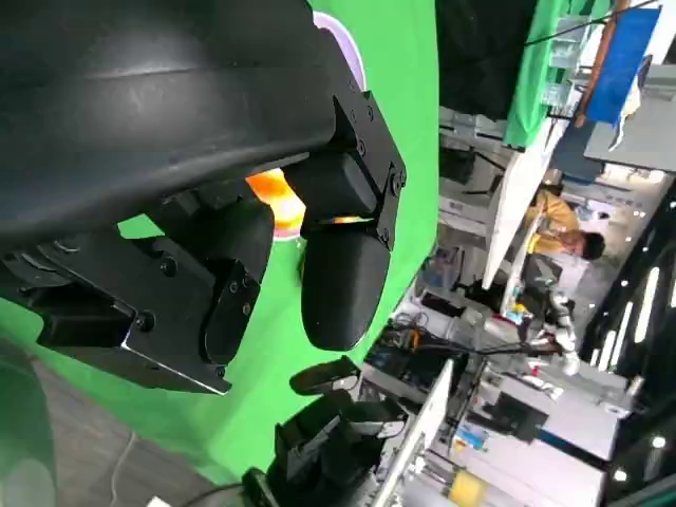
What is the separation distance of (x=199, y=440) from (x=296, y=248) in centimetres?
22.0

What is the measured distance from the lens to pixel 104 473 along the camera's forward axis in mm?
1173

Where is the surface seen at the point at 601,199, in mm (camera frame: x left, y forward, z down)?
(-2502, 4003, -547)

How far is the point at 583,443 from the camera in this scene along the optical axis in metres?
3.035

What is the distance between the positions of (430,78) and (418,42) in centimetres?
7.8

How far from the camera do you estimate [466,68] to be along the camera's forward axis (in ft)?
3.137

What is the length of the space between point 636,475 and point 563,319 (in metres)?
1.629

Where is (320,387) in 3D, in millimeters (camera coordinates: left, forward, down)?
(20, 355, 113)

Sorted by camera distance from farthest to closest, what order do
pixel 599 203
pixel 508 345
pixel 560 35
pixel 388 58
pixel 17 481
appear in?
pixel 599 203
pixel 508 345
pixel 560 35
pixel 388 58
pixel 17 481

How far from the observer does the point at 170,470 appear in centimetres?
141.1

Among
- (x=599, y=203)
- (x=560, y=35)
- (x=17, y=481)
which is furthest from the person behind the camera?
(x=599, y=203)

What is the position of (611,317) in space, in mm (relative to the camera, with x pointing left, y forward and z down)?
(-2672, 4120, 625)

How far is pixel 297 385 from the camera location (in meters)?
0.353

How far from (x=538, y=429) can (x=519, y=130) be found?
8.371 feet

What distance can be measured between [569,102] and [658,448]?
3.451 metres

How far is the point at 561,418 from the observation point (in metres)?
3.127

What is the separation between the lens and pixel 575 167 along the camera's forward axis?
1.654 metres

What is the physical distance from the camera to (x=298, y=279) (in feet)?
1.563

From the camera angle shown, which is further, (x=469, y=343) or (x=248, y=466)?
(x=469, y=343)

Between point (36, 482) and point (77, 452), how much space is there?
0.949 m

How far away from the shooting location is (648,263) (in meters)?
3.871

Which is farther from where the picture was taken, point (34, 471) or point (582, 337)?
point (582, 337)

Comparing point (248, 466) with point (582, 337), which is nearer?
point (248, 466)
